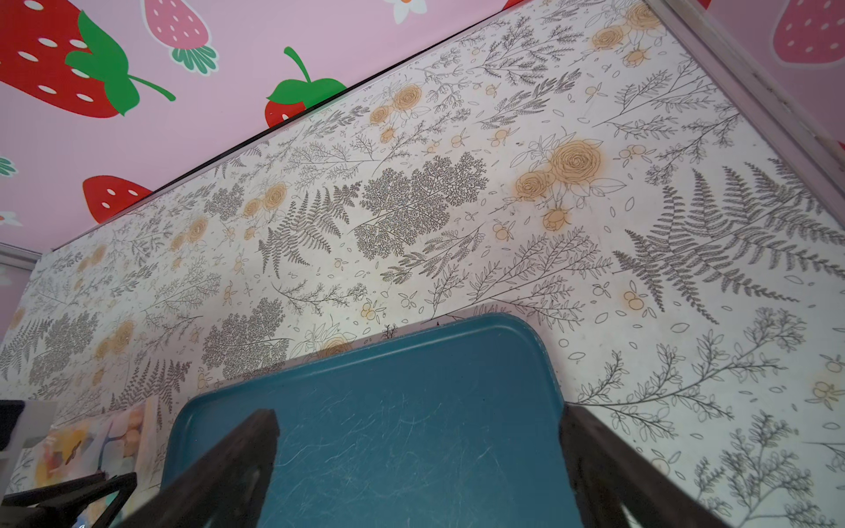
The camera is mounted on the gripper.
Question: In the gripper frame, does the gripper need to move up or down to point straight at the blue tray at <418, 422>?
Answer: down

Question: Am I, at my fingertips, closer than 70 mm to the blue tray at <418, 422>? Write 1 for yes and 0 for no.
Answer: 0

